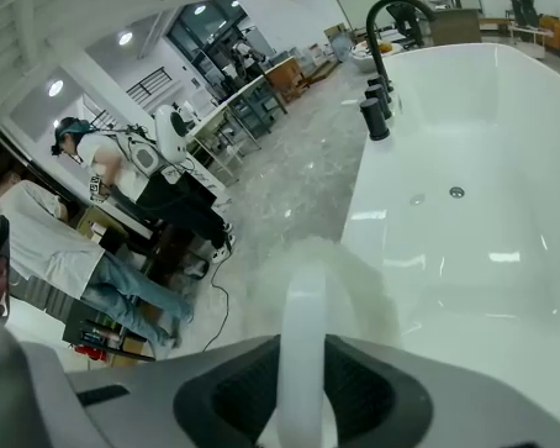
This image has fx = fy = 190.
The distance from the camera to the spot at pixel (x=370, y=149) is 0.37 m.
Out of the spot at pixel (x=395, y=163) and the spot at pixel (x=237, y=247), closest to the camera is the spot at pixel (x=395, y=163).
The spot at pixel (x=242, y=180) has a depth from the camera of 2.27 m.
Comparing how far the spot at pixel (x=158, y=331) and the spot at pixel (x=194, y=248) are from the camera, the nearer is the spot at pixel (x=158, y=331).
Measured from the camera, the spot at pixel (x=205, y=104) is 2.59 m away.
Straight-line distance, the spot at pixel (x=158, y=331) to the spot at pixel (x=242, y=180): 1.78 m.
